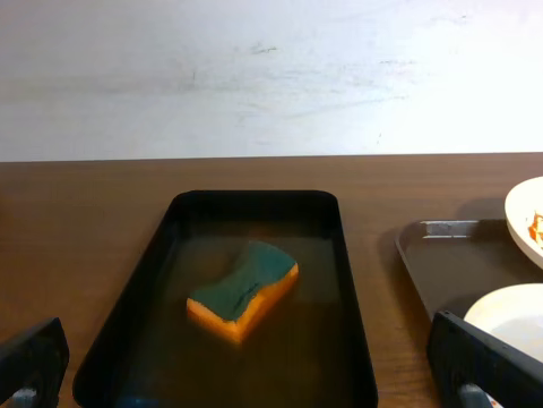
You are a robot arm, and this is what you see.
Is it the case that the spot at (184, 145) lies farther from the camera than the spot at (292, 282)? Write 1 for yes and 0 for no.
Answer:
1
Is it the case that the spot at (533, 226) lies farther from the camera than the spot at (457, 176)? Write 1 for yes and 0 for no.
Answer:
0
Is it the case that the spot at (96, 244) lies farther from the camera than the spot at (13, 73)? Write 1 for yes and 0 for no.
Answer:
0
